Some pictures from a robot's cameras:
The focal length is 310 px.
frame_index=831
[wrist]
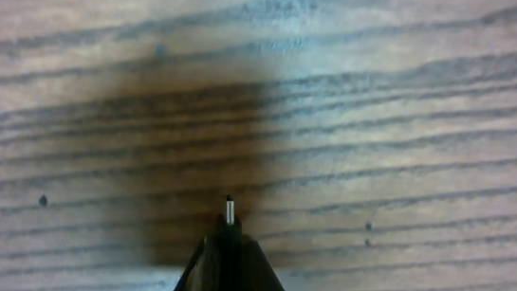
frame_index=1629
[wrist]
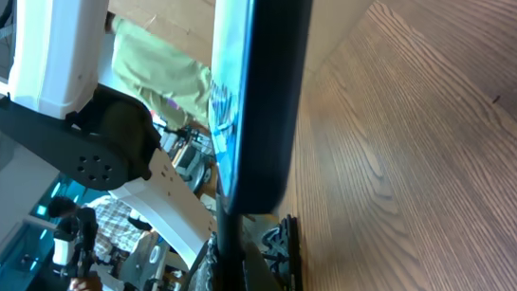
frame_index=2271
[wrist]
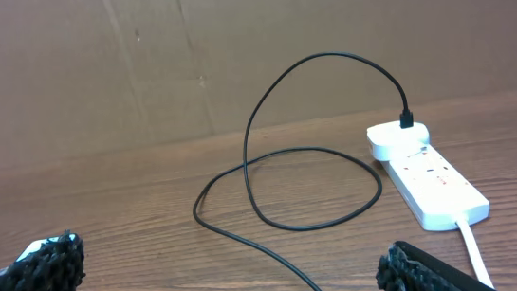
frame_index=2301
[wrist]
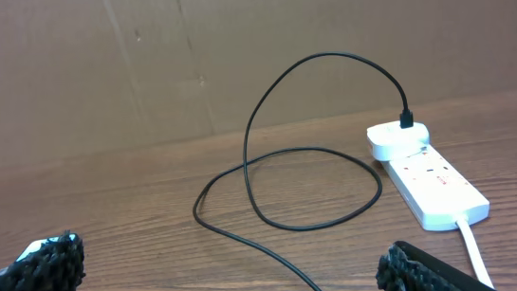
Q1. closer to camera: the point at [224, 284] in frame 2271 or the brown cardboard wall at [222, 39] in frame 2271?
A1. point at [224, 284] in frame 2271

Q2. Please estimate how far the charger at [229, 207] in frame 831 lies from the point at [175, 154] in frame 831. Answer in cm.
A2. 2.4

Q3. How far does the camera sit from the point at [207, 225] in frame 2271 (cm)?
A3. 39.0

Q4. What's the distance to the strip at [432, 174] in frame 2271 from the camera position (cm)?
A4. 36.1

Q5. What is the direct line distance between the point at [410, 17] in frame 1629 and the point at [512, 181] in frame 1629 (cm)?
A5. 38.0

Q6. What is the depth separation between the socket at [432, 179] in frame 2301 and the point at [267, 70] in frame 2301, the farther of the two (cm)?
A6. 23.8

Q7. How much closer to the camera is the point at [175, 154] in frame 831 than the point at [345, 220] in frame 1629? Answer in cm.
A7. 38.4

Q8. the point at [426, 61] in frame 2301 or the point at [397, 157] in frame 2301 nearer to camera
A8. point at [397, 157] in frame 2301

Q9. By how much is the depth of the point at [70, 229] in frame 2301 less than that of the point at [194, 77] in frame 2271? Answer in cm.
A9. 15.9

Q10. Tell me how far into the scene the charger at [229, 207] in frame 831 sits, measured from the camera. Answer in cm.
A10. 9.7

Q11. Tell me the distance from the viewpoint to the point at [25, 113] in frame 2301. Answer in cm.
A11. 66.7

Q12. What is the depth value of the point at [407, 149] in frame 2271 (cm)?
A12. 39.4

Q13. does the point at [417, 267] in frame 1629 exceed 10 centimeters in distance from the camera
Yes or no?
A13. yes

